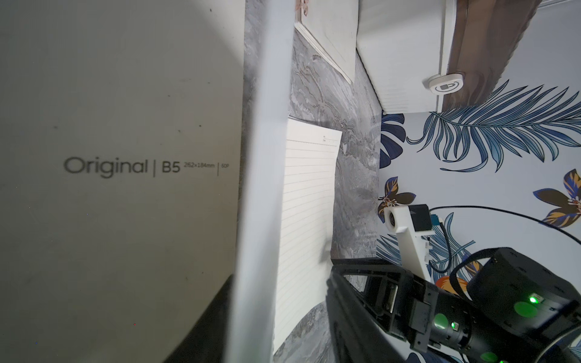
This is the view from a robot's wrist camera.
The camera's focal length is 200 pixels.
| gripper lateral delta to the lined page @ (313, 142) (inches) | right 1.3 |
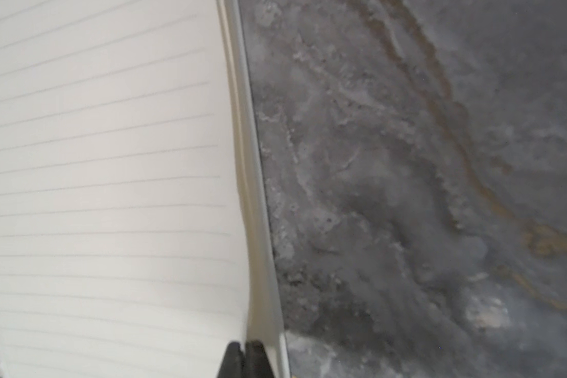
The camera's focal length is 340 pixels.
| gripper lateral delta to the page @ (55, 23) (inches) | left 2.5 |
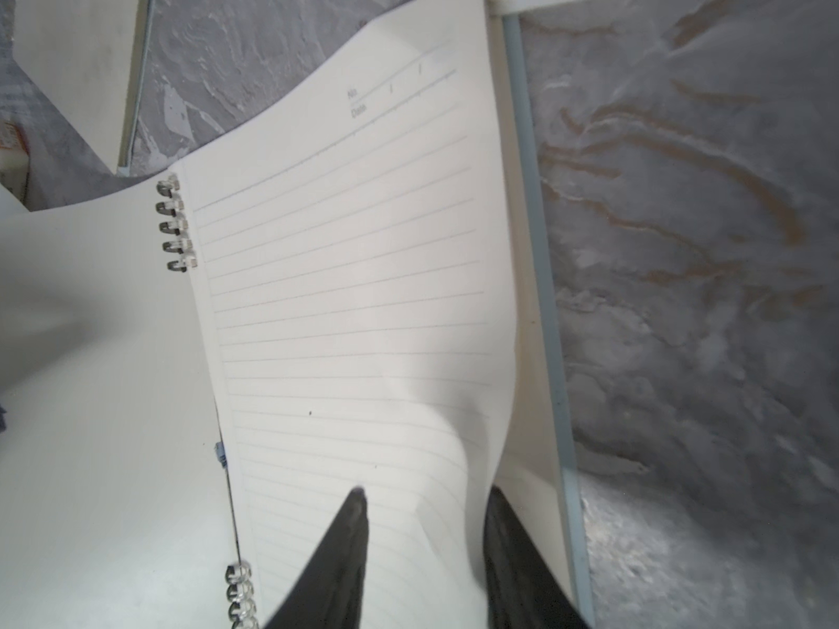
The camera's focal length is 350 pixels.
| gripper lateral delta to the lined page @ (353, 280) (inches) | left 1.1 |
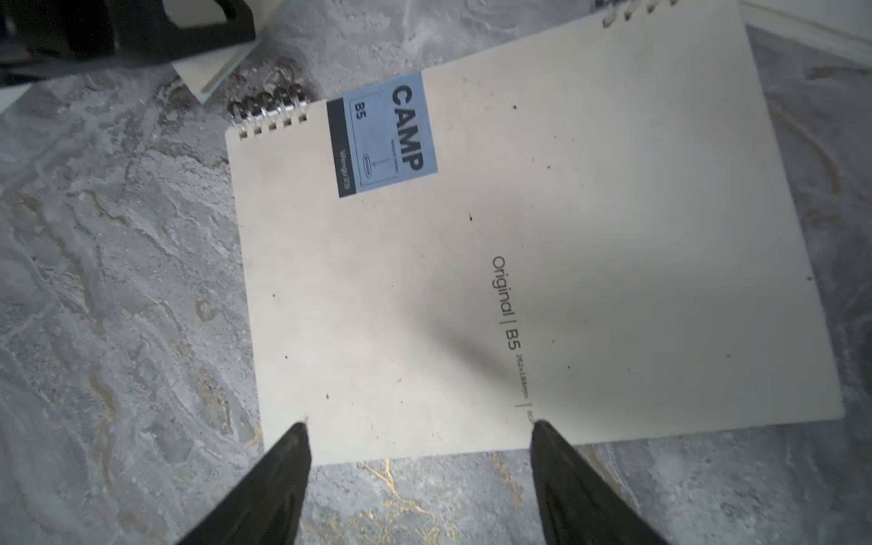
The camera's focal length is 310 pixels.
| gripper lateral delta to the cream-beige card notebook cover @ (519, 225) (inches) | right 1.8 |
